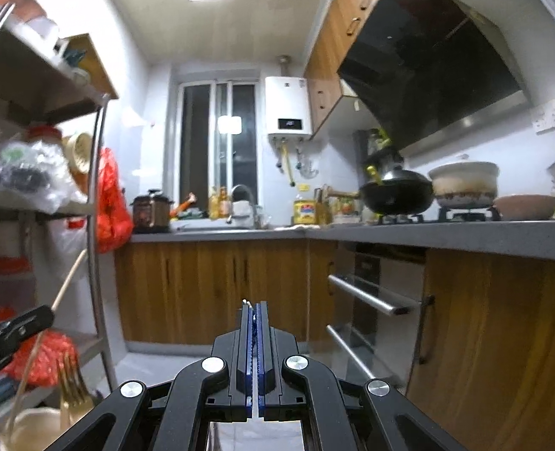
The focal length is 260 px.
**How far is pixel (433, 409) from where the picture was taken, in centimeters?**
~35.7 centimeters

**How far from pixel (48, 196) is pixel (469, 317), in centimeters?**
~87.2 centimeters

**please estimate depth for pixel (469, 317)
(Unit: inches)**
~12.9 inches

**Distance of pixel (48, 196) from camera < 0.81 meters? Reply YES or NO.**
YES

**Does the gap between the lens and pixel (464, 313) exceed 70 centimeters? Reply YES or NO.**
NO

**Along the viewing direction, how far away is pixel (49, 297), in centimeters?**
~73.8 centimeters

